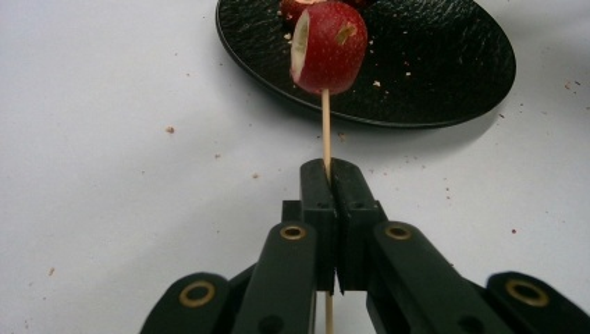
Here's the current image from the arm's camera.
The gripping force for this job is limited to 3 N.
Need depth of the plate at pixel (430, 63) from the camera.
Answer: 8.3 inches.
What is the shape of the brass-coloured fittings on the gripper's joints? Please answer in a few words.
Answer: Round, like rings
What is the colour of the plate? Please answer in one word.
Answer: Black
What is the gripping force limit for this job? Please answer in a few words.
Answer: 3 N
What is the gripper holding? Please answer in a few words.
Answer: A thin wooden skewer
